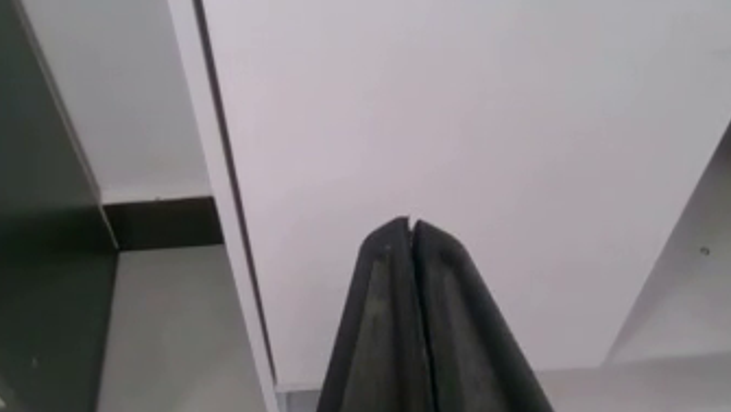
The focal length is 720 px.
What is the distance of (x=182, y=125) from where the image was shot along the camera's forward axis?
641mm

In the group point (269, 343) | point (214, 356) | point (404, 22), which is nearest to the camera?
point (404, 22)

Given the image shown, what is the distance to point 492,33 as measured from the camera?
0.290m

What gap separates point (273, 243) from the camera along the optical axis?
1.229 ft

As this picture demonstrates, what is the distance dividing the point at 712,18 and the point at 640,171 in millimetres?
84

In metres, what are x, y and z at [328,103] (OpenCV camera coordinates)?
(-0.016, -0.043, 0.310)

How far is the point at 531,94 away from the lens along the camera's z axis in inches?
12.37

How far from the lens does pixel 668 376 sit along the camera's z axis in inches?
23.87

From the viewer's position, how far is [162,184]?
0.687 m

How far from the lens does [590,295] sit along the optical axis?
0.430 meters

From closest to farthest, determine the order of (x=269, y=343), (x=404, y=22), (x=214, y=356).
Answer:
1. (x=404, y=22)
2. (x=269, y=343)
3. (x=214, y=356)

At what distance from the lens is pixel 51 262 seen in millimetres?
555

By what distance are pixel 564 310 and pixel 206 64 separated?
0.878ft

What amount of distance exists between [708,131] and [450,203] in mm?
124

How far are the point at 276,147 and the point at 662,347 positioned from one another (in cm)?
34.1

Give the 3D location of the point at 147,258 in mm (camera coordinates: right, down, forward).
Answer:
(-227, 55, 736)

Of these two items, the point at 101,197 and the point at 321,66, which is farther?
the point at 101,197

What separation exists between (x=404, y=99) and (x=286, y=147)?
58 mm

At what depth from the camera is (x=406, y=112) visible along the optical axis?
12.44 inches

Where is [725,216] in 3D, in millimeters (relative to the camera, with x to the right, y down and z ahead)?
(294, 10, 588)

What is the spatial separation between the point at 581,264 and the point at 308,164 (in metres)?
0.174

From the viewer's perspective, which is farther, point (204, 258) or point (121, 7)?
point (204, 258)
